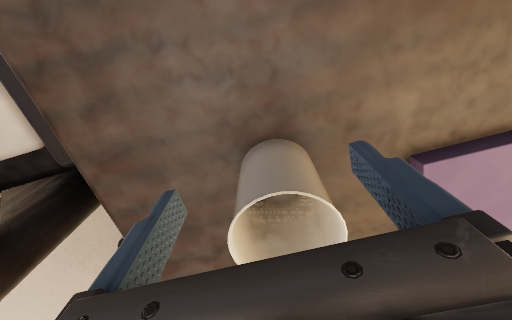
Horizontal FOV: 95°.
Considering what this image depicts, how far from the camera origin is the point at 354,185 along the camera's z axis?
0.332 m

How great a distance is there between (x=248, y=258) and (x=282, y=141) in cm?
14.2

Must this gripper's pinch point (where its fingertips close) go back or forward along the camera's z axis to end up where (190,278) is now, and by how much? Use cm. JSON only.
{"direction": "back", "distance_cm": 8.7}

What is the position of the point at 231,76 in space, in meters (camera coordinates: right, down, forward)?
(-0.028, -0.097, 0.274)

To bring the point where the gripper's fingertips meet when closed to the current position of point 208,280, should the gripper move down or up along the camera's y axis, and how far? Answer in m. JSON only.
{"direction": "down", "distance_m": 0.019}

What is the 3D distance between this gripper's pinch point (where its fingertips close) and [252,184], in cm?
6.9

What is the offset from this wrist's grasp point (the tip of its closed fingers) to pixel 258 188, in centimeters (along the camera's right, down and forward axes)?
(-0.2, 1.2, 5.4)

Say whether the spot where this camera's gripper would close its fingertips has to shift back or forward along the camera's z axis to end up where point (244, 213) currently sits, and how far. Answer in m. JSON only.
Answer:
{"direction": "forward", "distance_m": 0.129}

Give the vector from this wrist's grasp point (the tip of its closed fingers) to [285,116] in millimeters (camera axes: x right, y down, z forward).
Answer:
(32, -67, 140)

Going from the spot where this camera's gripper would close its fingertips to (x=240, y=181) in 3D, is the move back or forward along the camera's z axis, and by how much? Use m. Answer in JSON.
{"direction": "forward", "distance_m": 0.108}

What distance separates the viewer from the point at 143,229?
11.9 centimetres

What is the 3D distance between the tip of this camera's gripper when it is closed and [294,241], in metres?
0.147

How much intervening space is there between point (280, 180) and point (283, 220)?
118mm

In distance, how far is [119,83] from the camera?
0.912 feet

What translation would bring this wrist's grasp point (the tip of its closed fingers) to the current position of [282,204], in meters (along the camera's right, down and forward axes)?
(0.034, 0.051, 0.186)

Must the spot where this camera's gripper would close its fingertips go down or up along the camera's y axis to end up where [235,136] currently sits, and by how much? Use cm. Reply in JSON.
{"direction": "up", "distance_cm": 4.3}

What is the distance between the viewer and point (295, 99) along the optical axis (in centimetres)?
28.4

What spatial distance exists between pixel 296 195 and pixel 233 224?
0.157 meters

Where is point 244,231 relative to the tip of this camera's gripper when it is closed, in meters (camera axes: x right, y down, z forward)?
(-0.017, 0.064, 0.104)

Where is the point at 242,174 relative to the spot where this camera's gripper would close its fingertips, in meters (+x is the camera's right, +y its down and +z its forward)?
(-0.019, 0.004, 0.116)
